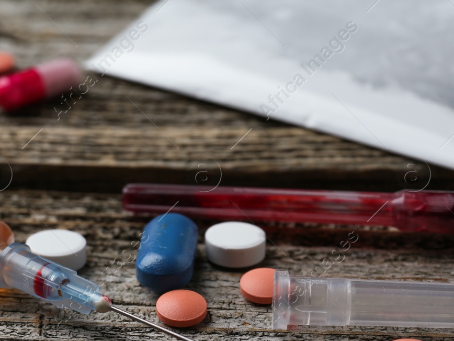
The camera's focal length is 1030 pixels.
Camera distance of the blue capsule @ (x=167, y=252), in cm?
15.9
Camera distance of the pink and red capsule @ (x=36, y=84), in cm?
20.8
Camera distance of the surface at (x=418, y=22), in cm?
19.9
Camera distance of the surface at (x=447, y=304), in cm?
14.9
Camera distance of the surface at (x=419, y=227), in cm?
16.7
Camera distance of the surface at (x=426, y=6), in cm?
20.0
